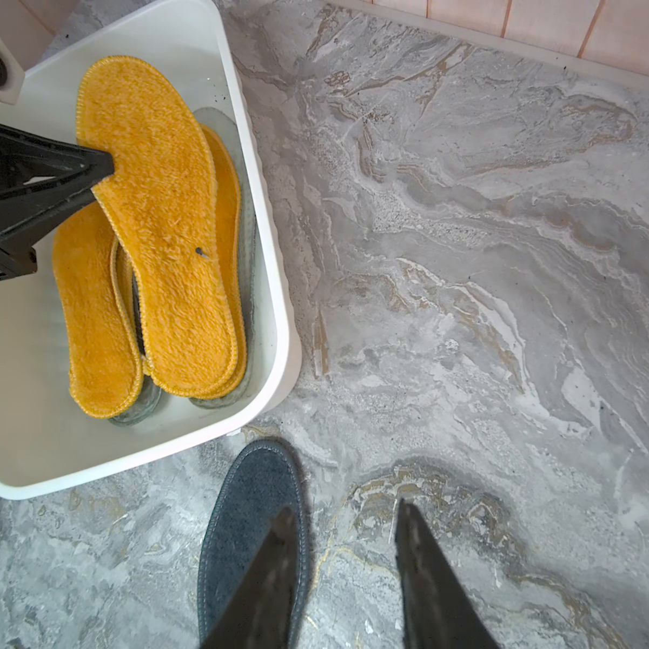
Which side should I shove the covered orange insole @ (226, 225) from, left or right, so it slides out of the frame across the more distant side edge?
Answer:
Left
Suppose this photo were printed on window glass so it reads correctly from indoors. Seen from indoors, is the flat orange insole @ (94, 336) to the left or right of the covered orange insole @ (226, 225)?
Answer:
Left
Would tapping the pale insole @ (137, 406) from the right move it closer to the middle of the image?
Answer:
No
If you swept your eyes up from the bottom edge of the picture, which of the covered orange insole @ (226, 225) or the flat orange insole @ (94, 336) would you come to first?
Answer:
The flat orange insole
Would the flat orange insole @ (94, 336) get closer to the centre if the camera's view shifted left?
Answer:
Yes
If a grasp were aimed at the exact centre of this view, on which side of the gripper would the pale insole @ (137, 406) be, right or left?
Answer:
Left
